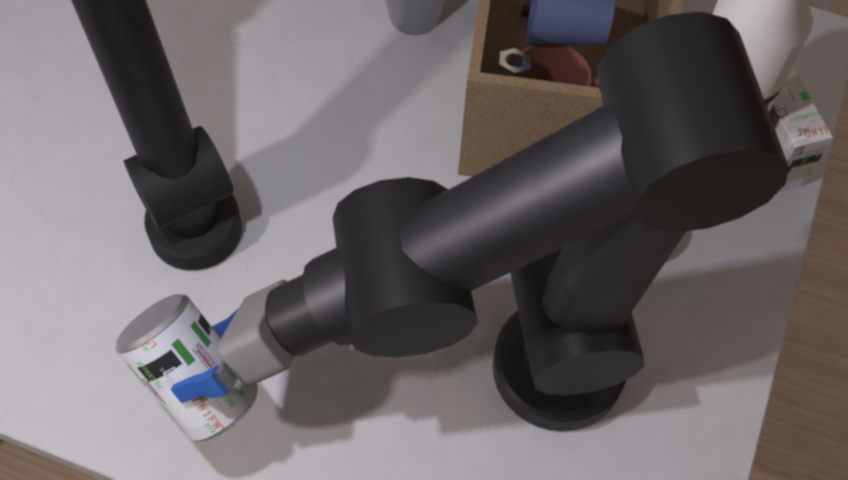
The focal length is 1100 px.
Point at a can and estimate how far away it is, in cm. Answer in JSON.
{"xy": [179, 356], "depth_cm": 90.4}
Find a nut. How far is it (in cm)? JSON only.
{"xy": [514, 60], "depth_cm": 114.6}
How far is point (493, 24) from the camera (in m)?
1.29
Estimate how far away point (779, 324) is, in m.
1.12
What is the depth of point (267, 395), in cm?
107.0
